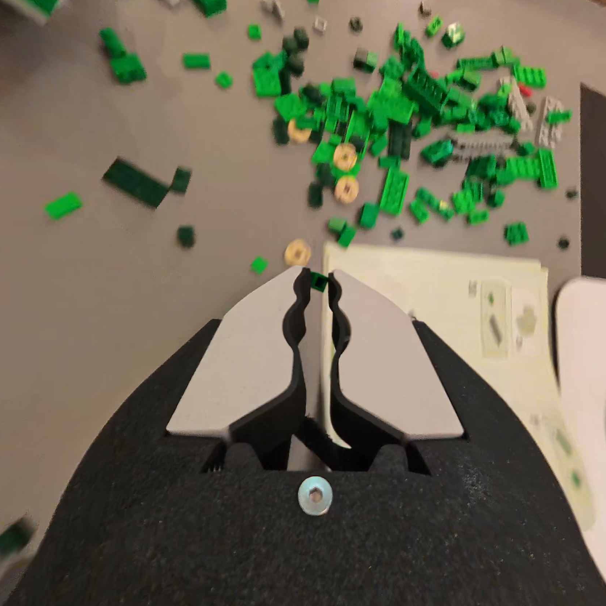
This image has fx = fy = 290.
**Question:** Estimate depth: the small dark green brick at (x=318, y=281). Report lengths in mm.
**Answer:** 155

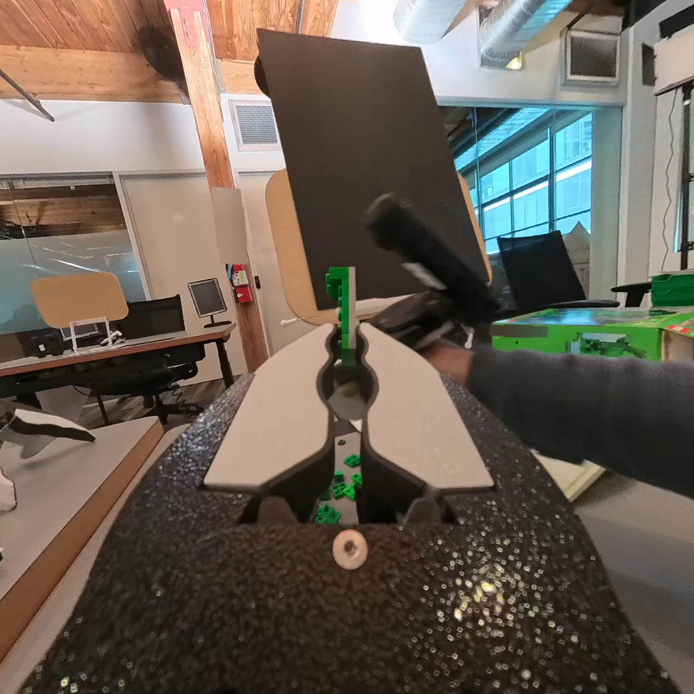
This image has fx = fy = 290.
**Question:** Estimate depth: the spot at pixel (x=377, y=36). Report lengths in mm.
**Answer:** 2397

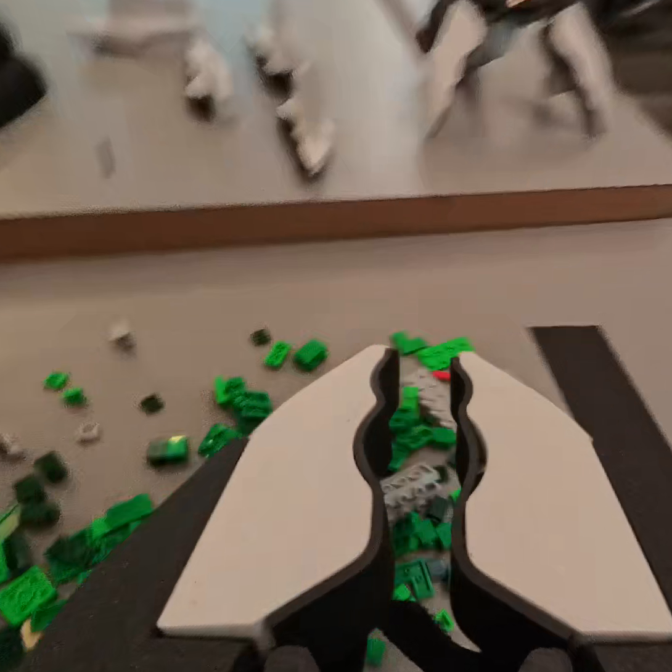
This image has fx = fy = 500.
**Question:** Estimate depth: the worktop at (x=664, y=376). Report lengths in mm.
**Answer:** 268

